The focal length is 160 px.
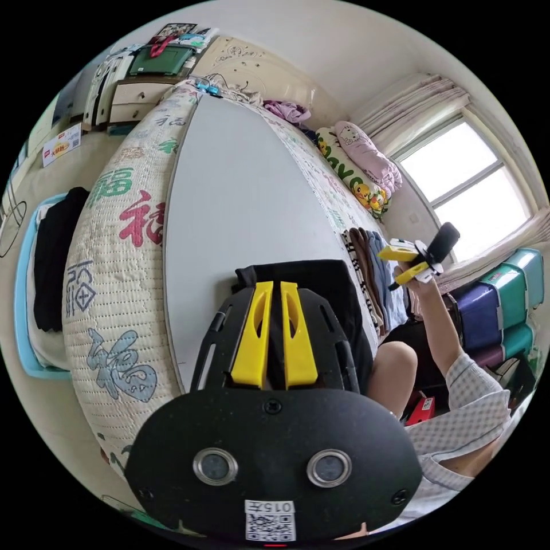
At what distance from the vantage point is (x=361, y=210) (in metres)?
1.12

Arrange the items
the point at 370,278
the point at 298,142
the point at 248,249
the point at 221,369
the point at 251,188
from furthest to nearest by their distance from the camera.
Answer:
1. the point at 298,142
2. the point at 370,278
3. the point at 251,188
4. the point at 248,249
5. the point at 221,369

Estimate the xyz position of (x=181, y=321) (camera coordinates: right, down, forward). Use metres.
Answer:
(-0.118, 0.049, 0.172)

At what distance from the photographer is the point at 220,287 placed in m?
0.22

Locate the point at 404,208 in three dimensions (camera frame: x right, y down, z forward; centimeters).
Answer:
(146.6, -83.7, 140.0)

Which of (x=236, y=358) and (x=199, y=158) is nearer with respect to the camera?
(x=236, y=358)

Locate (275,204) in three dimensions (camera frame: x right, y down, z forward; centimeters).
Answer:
(-0.5, -19.5, 38.8)

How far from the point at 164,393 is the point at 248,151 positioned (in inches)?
25.56

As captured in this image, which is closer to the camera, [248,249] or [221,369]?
[221,369]

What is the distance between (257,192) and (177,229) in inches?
9.20

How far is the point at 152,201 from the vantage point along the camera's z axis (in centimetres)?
21.0

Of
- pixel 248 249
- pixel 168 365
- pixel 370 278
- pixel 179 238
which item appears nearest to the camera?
pixel 168 365

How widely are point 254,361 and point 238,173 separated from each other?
43.1cm

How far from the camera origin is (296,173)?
0.57 m

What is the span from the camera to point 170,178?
247 millimetres

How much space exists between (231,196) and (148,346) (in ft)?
1.01

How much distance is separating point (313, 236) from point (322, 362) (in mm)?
405

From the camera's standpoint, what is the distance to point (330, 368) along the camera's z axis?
0.207 feet

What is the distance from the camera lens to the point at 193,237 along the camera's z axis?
0.735 ft

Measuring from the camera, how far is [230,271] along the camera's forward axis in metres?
0.24

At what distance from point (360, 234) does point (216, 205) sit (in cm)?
53.1

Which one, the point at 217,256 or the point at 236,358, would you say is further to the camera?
the point at 217,256

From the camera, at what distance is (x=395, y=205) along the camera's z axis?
1.47m
